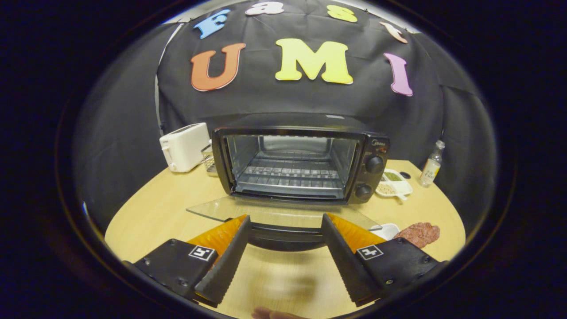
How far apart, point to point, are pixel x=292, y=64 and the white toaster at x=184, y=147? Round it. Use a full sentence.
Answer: Pixel x=292, y=64 and the white toaster at x=184, y=147 sit about 0.59 metres from each other.
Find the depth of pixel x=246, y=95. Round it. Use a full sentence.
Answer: Seen from the camera, pixel x=246, y=95 lies at a depth of 0.55 metres.
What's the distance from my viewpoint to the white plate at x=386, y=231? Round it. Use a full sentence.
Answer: The distance between the lens and the white plate at x=386, y=231 is 0.19 metres.
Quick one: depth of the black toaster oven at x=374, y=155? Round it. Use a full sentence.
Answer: Along the camera's viewing axis, the black toaster oven at x=374, y=155 is 0.22 metres out.
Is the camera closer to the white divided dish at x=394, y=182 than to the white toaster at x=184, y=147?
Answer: yes
